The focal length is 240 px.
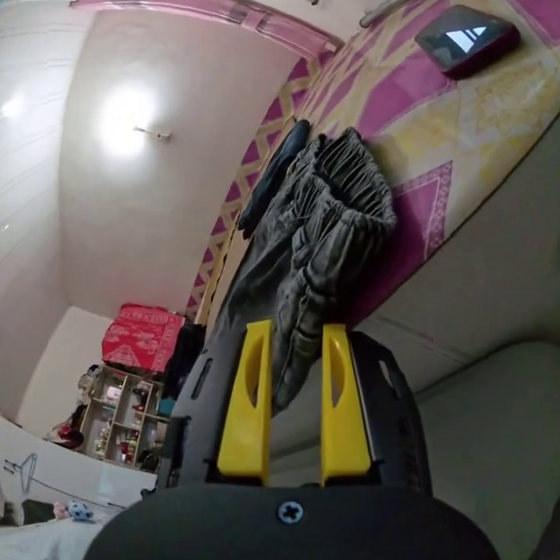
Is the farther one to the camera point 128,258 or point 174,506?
point 128,258

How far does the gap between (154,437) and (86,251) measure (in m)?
2.40

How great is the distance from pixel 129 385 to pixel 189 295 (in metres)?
1.47

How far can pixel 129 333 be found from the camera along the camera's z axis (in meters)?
2.76

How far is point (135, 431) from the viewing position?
89.99 inches

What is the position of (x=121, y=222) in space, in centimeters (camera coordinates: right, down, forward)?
(-164.6, -65.1, 222.9)

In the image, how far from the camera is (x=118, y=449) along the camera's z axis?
2089 millimetres

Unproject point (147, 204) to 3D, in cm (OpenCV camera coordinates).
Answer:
(-126.8, -76.2, 213.3)

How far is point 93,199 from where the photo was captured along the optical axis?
202.5 centimetres

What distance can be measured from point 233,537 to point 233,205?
7.618 ft

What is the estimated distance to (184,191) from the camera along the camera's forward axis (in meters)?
2.08

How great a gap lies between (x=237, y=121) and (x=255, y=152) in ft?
0.97

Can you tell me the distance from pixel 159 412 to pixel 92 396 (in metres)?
0.91

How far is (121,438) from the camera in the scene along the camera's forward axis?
220.0 centimetres

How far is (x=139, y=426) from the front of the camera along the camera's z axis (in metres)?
2.30

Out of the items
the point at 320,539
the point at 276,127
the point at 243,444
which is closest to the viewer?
the point at 320,539

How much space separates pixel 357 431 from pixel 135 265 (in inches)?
121.22

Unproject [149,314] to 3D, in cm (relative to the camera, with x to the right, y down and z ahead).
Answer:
(-176.9, 41.2, 299.8)

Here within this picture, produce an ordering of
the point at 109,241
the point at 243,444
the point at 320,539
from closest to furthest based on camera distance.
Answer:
the point at 320,539, the point at 243,444, the point at 109,241

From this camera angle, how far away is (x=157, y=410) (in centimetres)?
255.7

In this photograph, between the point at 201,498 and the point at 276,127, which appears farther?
the point at 276,127

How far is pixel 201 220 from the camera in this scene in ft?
7.46

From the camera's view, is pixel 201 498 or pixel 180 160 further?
pixel 180 160
